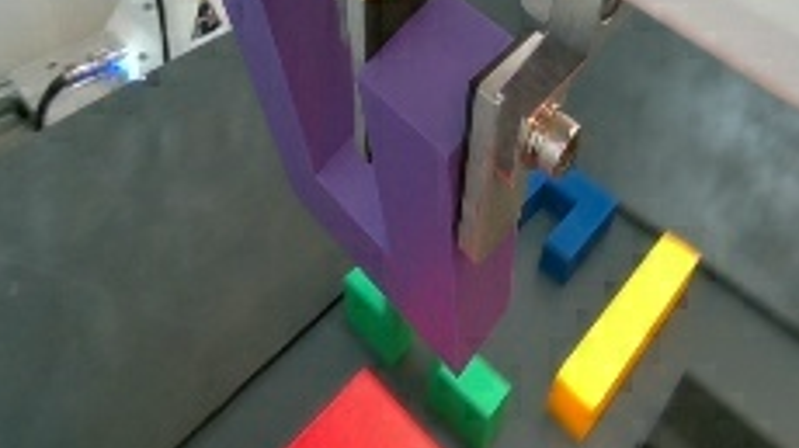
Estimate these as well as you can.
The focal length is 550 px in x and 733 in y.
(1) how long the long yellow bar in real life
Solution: 8.0 in
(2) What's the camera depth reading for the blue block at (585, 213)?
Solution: 22.5 in
